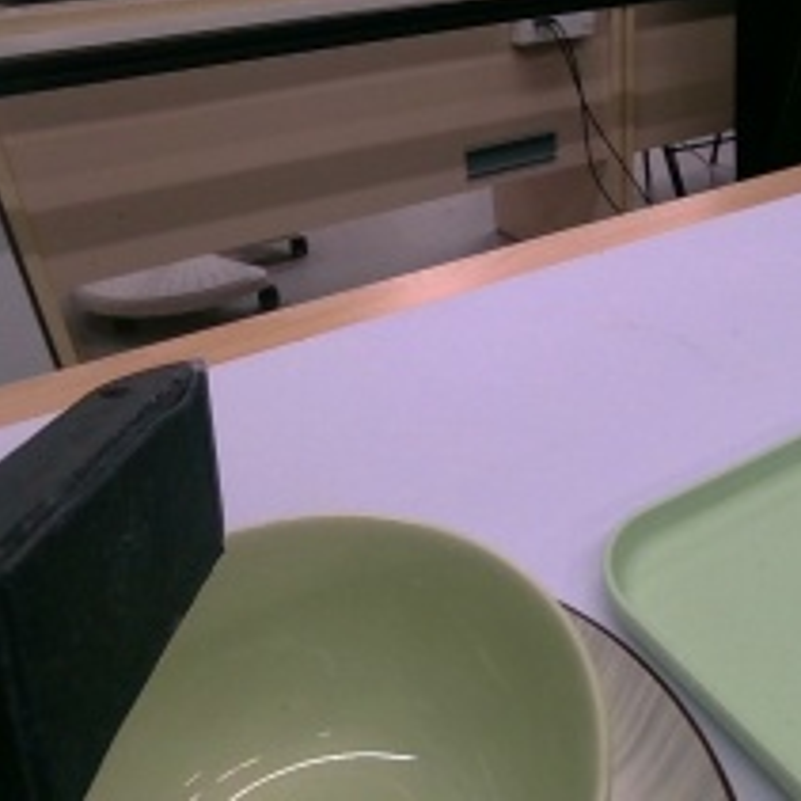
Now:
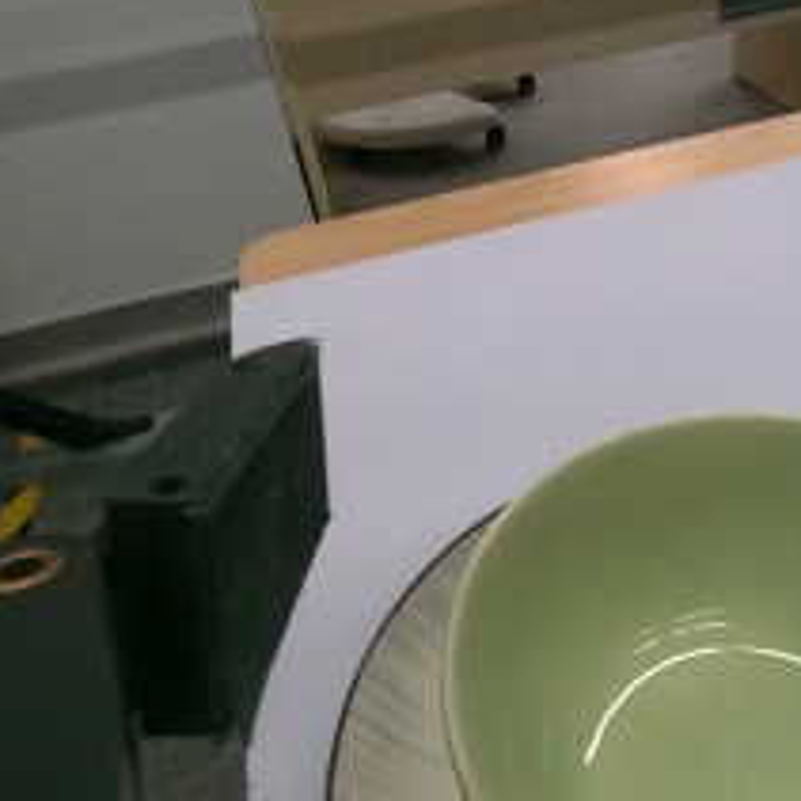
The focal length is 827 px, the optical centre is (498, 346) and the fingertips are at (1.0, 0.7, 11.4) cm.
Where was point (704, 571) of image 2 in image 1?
[295, 688]
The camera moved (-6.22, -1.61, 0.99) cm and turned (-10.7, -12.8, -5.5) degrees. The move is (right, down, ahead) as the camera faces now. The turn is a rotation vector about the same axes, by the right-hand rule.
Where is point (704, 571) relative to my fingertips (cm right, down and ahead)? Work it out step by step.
Match in image 1: (295, 688)
Lens distortion: small
Corrected for the turn = (295, 688) rotated by (10.7, 12.8, 5.5) degrees = (468, 500)
Parallax in x = 468 - 704 = -236 px
Pixels from centre = 468 - 498 = -30 px
Depth = (focal length * move right - pixels from centre * move ahead) / parallax = (827 * (-6.22) - (-30) * 0.99) / (-236) = (-5143.94 - (-29.7)) / (-236) = -5114.24 / (-236) = 21.7 cm
Right of the camera = (x - centre x) * depth / focal length = (704 - 498) * 21.7 / 827 = 5.4 cm
Down from the camera = (y - centre y) * depth / focal length = (571 - 346) * 21.7 / 827 = 5.9 cm
Offset = (right, down, depth) - fingertips = (5.4, 5.9, 21.7) - (1.0, 0.7, 11.4) = (4.4, 5.2, 10.3) cm
Would the fingertips close on that exact spot? no
